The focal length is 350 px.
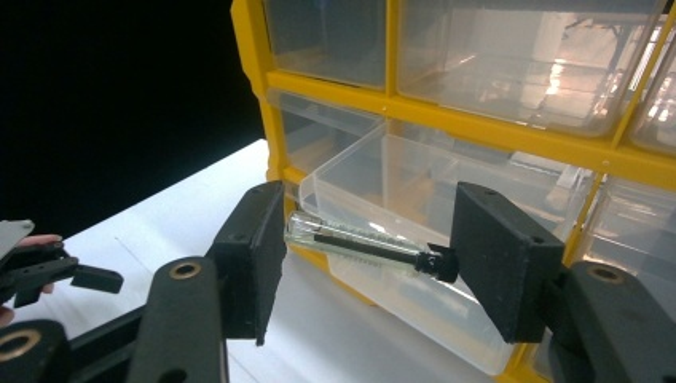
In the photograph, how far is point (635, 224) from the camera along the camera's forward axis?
16.7cm

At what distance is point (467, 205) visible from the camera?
0.295 ft

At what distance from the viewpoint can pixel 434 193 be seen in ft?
0.769

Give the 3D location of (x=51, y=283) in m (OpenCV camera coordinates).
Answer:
(-0.252, 0.081, 0.304)

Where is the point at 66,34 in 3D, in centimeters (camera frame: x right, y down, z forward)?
(-61.3, -35.4, 77.8)

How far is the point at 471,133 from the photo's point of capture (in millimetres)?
194

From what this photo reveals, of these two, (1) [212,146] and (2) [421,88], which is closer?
(2) [421,88]

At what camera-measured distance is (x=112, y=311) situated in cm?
36.3

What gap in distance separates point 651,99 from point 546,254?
0.128 meters

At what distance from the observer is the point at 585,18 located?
148mm

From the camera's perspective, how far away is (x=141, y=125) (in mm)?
965

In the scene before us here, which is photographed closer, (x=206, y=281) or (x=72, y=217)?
(x=206, y=281)

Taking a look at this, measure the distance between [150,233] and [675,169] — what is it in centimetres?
50.7

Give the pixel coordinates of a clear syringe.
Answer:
(359,243)

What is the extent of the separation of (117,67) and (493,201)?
1.039 metres

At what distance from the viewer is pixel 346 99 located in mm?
244

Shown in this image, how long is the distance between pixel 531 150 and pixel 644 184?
1.88 inches

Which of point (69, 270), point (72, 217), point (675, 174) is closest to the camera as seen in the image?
point (675, 174)
